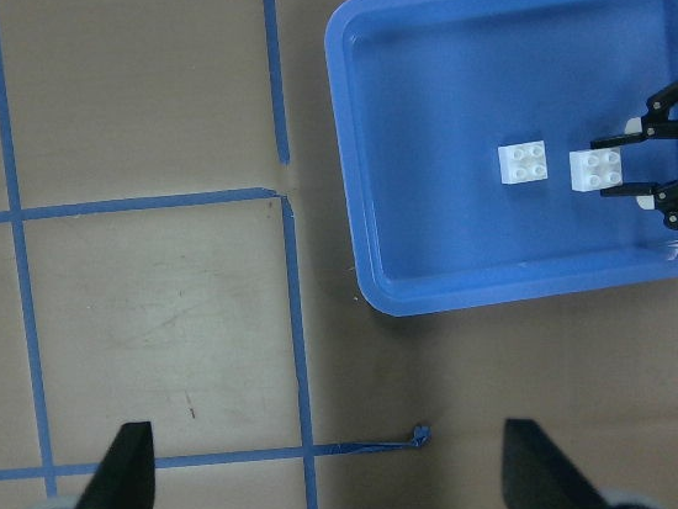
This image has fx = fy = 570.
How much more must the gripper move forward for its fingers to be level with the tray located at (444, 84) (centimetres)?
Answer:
Approximately 35 centimeters
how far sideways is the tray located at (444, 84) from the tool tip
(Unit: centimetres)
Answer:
12 centimeters right
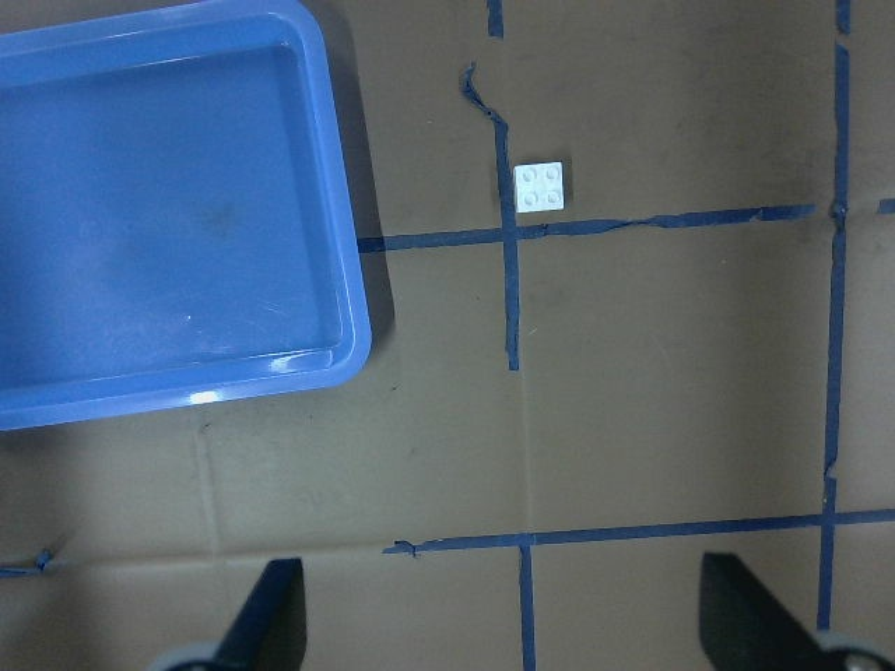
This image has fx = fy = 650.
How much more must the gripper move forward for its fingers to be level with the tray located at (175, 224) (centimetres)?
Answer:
Approximately 32 centimeters
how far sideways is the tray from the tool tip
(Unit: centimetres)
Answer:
21 centimeters left
